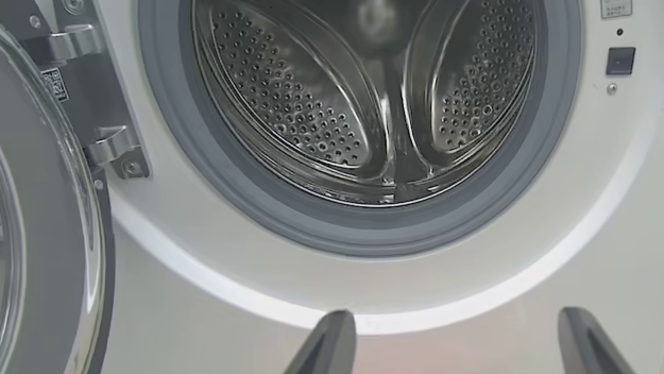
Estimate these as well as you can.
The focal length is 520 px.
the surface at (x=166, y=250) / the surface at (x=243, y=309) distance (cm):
8.6
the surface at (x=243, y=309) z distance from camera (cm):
50.6
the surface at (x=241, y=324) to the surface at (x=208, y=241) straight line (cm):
8.7
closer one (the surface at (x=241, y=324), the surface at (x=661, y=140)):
surface at (x=661, y=140)
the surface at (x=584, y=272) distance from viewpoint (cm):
46.2
